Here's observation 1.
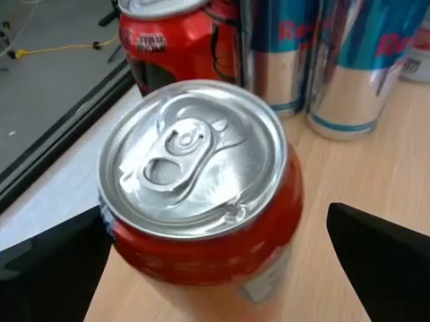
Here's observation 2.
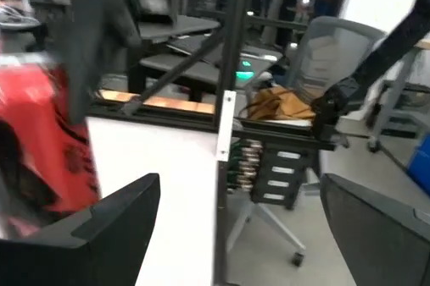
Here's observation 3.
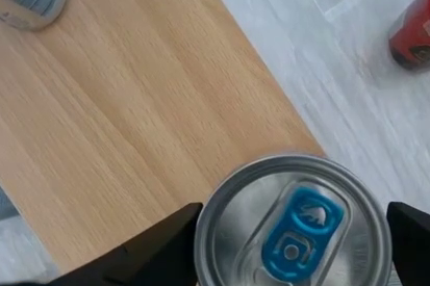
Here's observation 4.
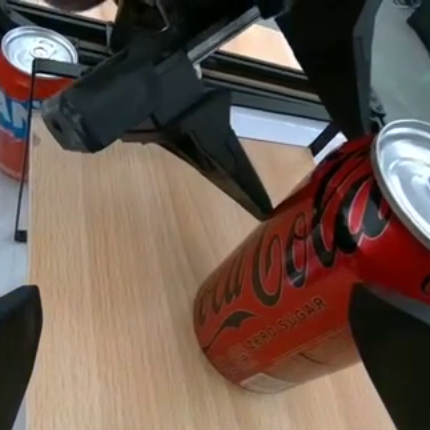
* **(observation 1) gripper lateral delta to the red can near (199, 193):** Left 0.8 centimetres.
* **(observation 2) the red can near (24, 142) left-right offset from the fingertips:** Left 11.2 centimetres.
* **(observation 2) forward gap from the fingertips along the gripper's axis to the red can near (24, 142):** 4.0 centimetres.
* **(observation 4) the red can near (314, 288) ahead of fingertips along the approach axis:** 3.5 centimetres.
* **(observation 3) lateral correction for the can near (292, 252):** Left 0.3 centimetres.
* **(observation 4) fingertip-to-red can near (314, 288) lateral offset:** Right 4.3 centimetres.
